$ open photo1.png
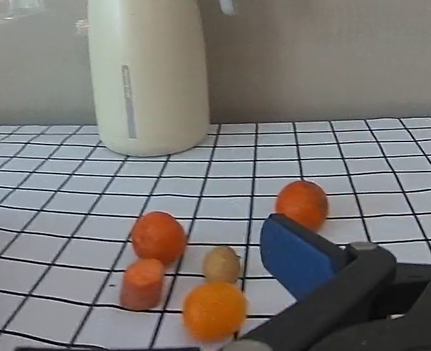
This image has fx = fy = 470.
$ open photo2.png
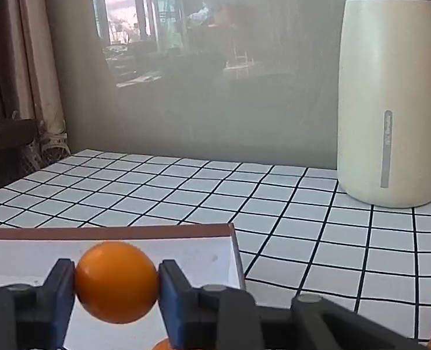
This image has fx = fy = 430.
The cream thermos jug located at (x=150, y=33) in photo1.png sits 46.9 cm from the camera.
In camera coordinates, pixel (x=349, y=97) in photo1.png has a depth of 60.5 cm.
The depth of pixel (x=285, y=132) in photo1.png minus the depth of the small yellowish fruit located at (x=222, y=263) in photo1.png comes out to 26.4 cm.
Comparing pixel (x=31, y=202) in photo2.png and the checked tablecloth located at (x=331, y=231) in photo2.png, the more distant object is pixel (x=31, y=202) in photo2.png.
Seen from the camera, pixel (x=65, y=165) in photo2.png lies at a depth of 64.1 cm.
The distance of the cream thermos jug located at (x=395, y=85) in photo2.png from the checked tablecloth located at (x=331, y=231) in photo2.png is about 15.6 cm.
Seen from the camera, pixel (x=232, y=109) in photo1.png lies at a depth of 62.9 cm.
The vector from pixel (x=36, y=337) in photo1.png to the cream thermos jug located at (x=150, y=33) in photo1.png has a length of 32.1 cm.
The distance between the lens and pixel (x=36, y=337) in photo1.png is 26.4 cm.
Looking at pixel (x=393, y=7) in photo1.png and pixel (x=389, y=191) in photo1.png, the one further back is pixel (x=393, y=7) in photo1.png.
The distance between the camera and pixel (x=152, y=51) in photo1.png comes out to 47.5 cm.
